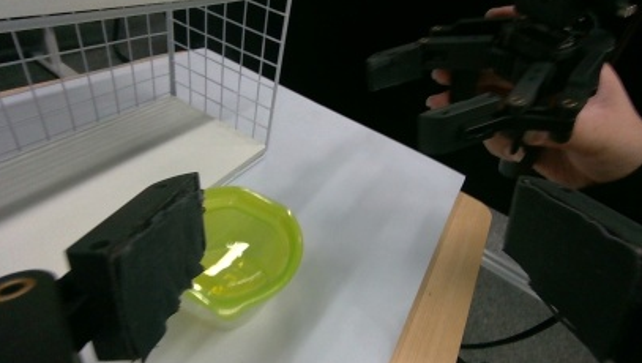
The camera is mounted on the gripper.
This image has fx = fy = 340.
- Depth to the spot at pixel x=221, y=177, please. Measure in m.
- Somewhere near 0.352 m.
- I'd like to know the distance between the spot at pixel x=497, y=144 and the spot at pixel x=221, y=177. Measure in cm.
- Looks like 25.4 cm.
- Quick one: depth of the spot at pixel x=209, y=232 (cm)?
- Estimated at 24.7 cm.
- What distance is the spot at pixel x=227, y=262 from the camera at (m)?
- Close to 0.232 m.
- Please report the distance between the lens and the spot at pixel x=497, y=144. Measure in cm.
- Approximately 23.5 cm.
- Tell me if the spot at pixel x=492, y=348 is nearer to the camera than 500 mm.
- No.
